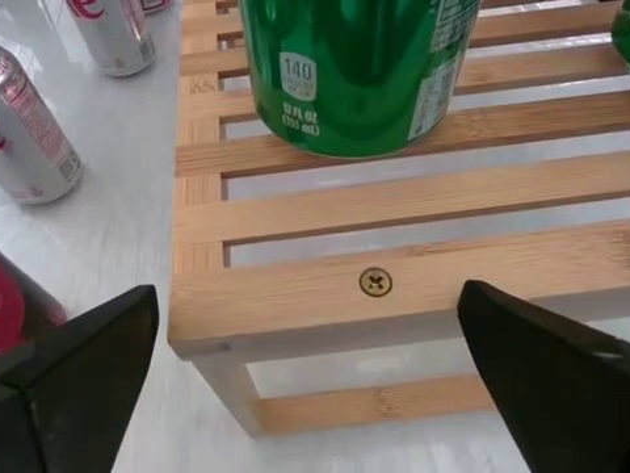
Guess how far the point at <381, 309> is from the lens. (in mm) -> About 117 mm
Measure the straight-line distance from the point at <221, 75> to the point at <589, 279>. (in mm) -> About 147 mm
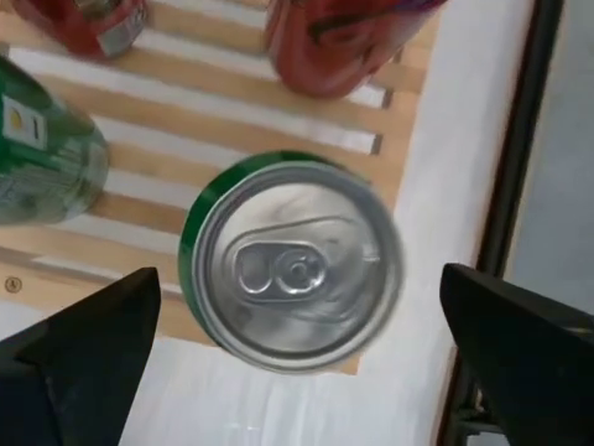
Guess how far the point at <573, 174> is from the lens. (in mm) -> About 467 mm
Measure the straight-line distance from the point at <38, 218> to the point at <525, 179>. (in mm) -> About 431 mm
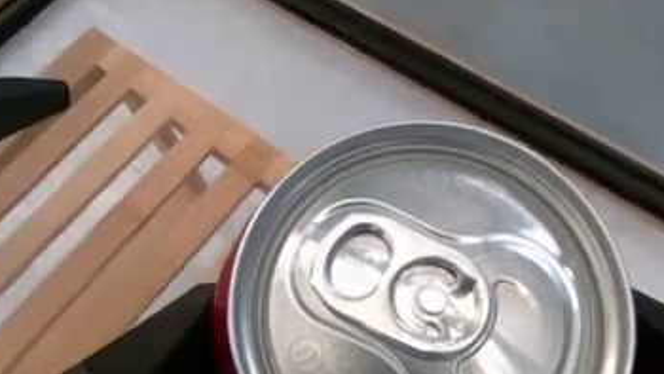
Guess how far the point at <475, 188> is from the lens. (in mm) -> About 93 mm
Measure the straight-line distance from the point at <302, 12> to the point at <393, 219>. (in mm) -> About 453 mm
